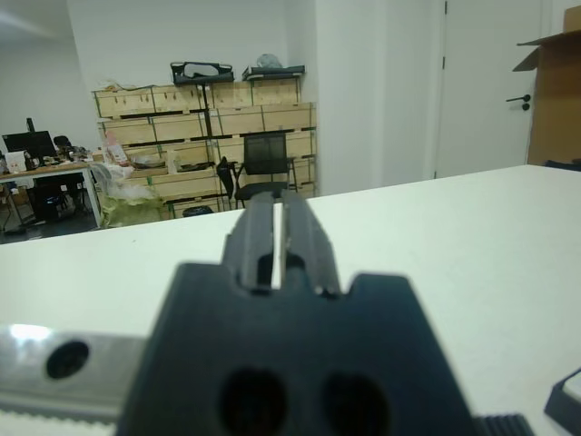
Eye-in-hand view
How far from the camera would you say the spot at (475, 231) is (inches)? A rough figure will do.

Depth: 16 in.

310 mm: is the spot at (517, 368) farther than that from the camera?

no

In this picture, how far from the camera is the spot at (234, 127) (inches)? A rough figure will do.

I'd estimate 106 in.

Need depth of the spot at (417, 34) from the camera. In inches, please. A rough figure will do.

That's 92 in.

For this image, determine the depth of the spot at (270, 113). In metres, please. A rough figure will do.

2.61 m.

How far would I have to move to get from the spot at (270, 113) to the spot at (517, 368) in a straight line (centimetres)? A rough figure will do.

approx 268 cm

